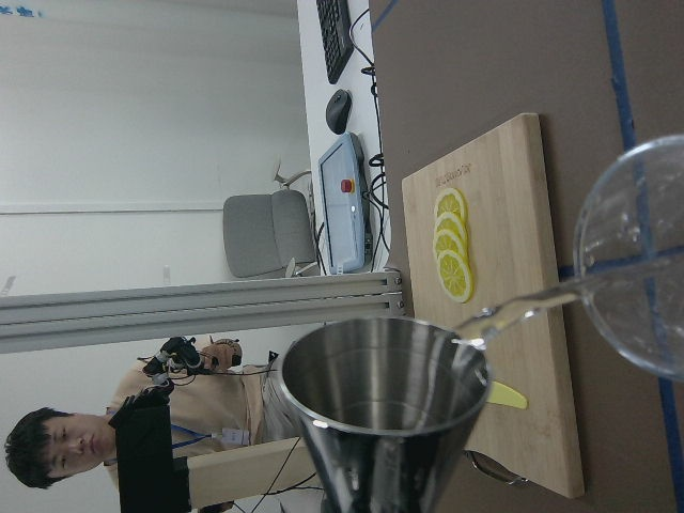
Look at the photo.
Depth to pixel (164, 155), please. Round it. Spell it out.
two hundred fifty-three centimetres
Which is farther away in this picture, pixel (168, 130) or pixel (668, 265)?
pixel (168, 130)
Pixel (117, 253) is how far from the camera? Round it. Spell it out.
two hundred thirty-nine centimetres
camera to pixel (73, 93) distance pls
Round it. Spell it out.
two hundred forty-two centimetres
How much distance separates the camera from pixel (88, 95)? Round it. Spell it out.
two hundred forty-four centimetres
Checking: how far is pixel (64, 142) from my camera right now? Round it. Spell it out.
two hundred thirty-eight centimetres
